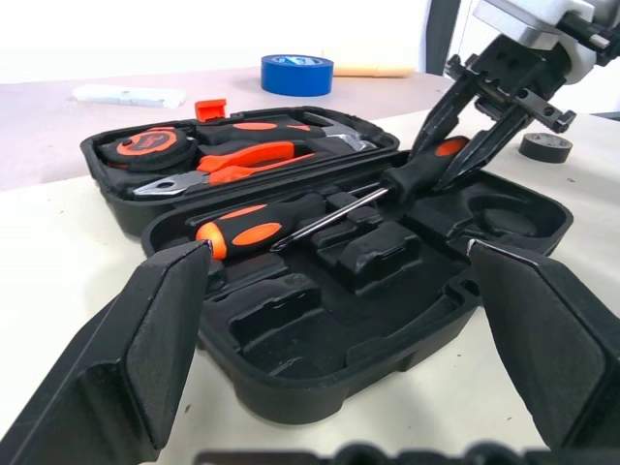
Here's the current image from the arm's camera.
Operator: Which has more distance from the camera: point (221,342) or the small dark grey tape roll @ (546,146)? Use a full sentence.
Robot: For the small dark grey tape roll @ (546,146) versus point (221,342), the deeper object is the small dark grey tape roll @ (546,146).
Operator: Which has more distance from the camera: point (284,420) or point (80,90)? Use a full sentence.
Robot: For point (80,90) versus point (284,420), the deeper object is point (80,90).
Operator: Which has more distance from the camera: point (550,46) or point (304,345)? Use a full sentence.
Robot: For point (304,345) versus point (550,46), the deeper object is point (550,46).
Operator: Find the distance between point (466,407) and the camera. Use a full sentence.
Robot: The distance between the lens and point (466,407) is 5.7 inches.
Operator: the depth at point (239,347)? Use a full sentence.
Robot: In camera coordinates, point (239,347) has a depth of 5.4 inches.
Operator: What's the straight distance from the small dark grey tape roll @ (546,146) over to point (466,407)? Use a full sentence.
Robot: The distance separating the small dark grey tape roll @ (546,146) and point (466,407) is roughly 13.4 inches.
